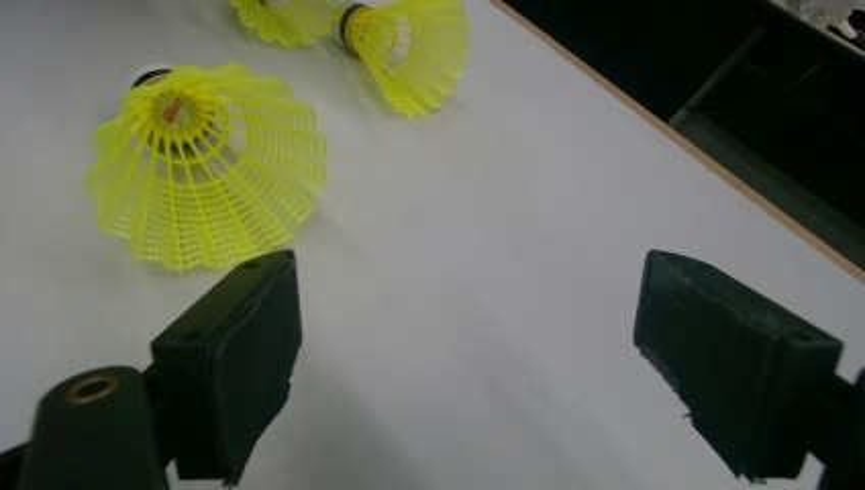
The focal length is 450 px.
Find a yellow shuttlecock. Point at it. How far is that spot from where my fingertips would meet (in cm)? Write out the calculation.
Where the fingertips would meet: pixel (466, 270), depth ≈ 11.2 cm
Yellow shuttlecock: pixel (205, 178), depth ≈ 16.2 cm
Ahead = object depth − fingertip depth = 16.2 − 11.2 = 5.0 cm
Right of the fingertips ≈ -9.2 cm
Down from the fingertips ≈ -3.1 cm
Straight-line distance = √(ahead² + right² + down²) = √(5.0² + (-9.2)² + (-3.1)²) = 10.9 cm
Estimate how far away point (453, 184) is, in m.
0.222
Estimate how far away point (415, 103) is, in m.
0.254
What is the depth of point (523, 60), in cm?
37.6
